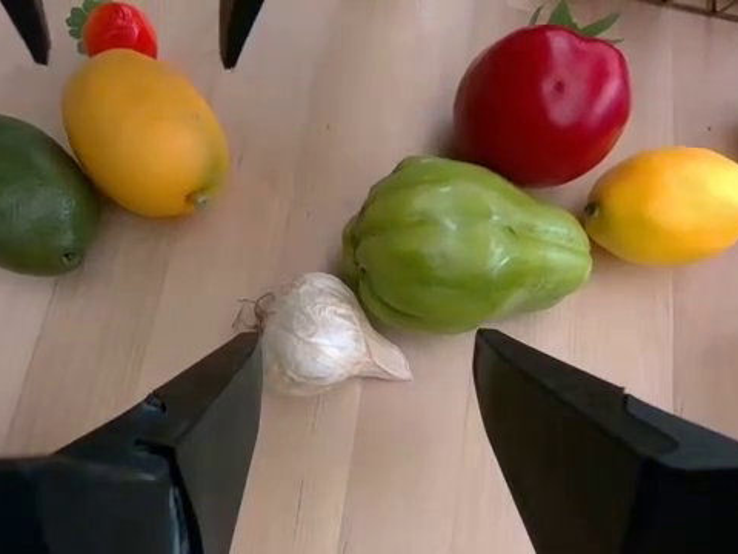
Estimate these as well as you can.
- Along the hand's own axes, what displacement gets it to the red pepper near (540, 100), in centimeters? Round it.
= right 8, up 5 and forward 11
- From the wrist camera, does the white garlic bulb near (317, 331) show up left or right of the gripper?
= left
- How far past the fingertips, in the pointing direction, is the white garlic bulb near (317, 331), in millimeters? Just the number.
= 67
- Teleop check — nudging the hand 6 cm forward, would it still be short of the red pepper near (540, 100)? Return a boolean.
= true
